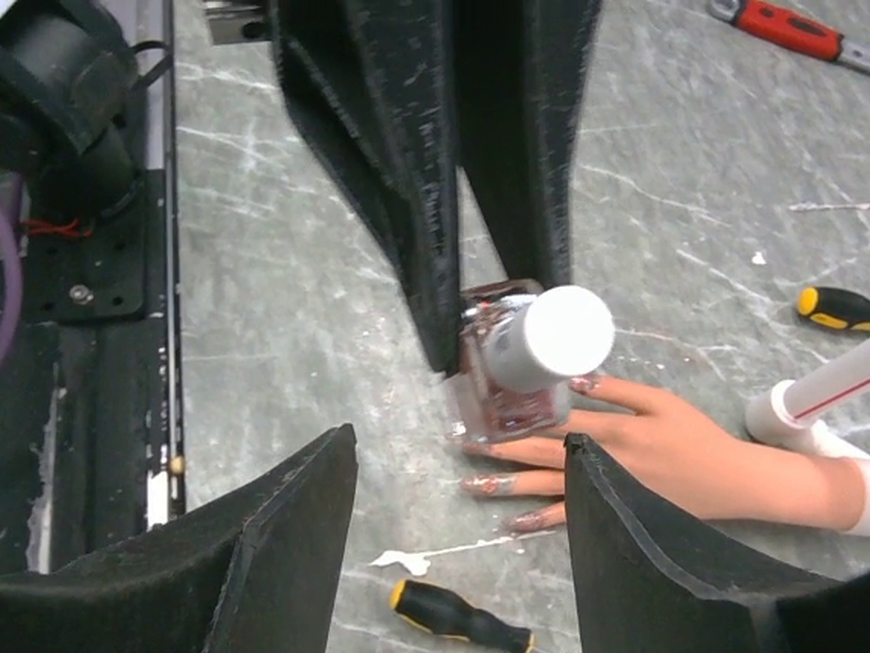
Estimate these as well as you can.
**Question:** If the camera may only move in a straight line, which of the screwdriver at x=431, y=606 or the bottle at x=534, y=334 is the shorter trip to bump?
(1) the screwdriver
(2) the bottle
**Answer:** (2)

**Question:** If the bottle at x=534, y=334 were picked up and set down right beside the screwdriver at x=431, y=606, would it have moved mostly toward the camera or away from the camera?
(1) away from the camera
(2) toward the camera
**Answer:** (1)

